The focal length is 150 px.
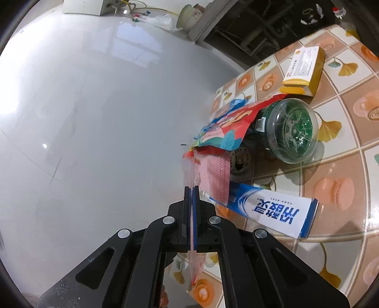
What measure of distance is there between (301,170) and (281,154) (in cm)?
7.3

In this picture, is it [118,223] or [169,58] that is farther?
[169,58]

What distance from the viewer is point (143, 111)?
48.2cm

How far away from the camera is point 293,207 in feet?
0.406

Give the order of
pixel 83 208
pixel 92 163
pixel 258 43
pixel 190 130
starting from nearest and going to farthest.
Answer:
pixel 83 208 → pixel 92 163 → pixel 190 130 → pixel 258 43

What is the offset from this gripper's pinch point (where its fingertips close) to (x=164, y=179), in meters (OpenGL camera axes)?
(-0.095, -0.037, -0.323)

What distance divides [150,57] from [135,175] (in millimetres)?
568

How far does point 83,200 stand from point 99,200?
0.052 metres

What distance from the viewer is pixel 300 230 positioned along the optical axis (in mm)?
103

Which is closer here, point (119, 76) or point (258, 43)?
point (119, 76)

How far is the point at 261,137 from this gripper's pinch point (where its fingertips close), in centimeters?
9.9

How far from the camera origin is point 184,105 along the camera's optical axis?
587 millimetres

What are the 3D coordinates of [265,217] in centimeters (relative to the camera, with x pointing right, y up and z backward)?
(8.7, -7.4, -15.2)

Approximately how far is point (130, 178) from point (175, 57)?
667mm

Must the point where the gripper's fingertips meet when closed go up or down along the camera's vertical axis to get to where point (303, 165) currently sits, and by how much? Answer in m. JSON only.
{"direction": "up", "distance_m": 0.024}

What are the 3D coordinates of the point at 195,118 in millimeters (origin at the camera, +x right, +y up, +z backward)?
(8, 158, -594)

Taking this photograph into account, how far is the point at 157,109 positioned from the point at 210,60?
24.66 inches

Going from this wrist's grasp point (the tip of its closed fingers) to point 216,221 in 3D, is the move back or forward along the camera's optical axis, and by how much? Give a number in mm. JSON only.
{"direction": "back", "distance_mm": 52}

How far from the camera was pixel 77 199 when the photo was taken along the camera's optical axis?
29.7cm

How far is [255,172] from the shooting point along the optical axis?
246mm

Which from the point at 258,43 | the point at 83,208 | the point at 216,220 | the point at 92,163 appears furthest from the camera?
the point at 258,43

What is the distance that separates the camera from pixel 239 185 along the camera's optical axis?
0.219m

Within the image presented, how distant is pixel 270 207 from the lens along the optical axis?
153mm

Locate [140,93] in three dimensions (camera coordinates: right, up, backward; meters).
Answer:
(-0.201, 0.242, -0.495)

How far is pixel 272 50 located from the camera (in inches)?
37.70

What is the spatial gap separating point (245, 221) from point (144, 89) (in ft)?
1.811

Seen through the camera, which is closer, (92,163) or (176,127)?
(92,163)
